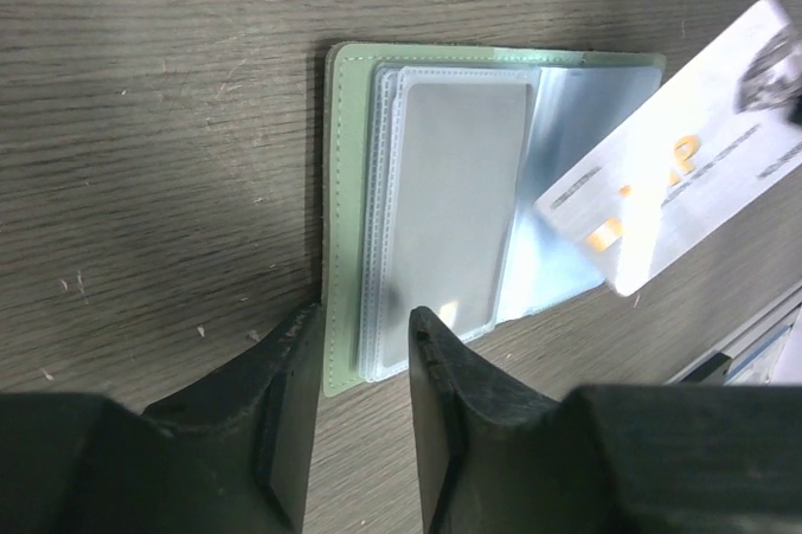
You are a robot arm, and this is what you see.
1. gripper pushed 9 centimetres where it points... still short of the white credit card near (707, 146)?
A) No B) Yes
A
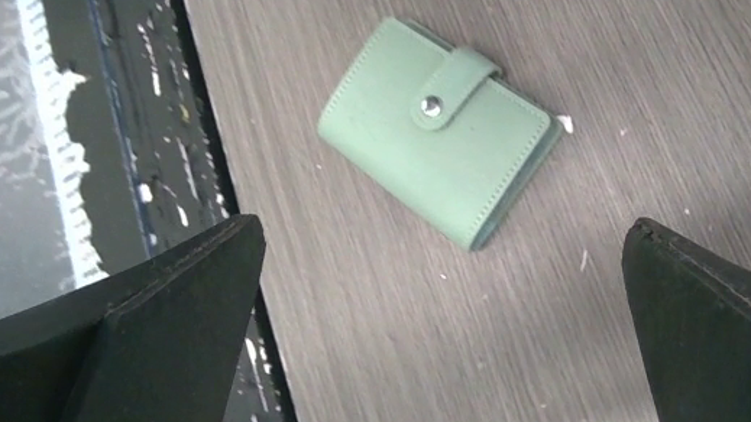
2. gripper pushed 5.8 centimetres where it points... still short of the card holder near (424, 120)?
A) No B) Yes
B
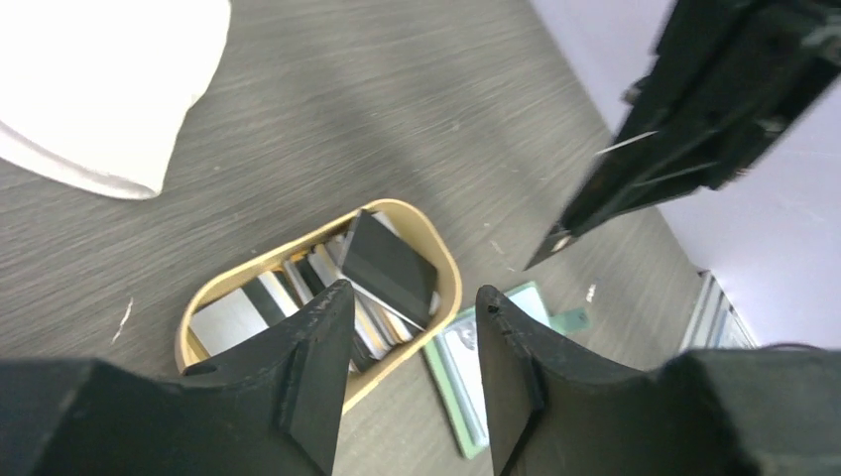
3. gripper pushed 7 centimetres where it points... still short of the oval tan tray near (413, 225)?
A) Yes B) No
A
